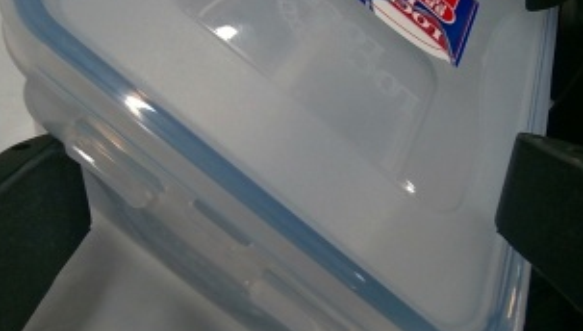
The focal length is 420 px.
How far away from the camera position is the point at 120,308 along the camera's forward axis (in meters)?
0.116

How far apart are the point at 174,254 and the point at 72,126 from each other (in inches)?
2.29

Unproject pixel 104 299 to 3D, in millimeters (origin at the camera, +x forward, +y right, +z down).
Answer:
(115, -53, 38)

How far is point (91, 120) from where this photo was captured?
79 mm

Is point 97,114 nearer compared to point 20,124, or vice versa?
point 97,114

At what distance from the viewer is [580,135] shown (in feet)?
1.257

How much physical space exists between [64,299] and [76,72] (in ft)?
0.220

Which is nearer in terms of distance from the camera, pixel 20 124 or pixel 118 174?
pixel 118 174

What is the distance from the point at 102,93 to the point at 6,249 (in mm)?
32

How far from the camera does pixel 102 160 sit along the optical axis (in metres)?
0.079

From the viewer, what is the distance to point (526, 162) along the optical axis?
0.090 metres

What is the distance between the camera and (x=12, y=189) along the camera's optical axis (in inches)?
2.53

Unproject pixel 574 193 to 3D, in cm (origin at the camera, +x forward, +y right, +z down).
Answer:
(8.0, 5.2, 0.5)

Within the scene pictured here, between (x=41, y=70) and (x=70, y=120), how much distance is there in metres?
0.011

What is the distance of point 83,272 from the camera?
0.379ft

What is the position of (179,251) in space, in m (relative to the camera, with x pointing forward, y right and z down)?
(0.124, -0.034, 0.026)

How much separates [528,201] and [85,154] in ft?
0.298

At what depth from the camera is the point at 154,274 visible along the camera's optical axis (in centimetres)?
12.5

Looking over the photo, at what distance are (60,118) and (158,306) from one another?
2.61 inches

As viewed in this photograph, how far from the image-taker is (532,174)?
0.291 feet
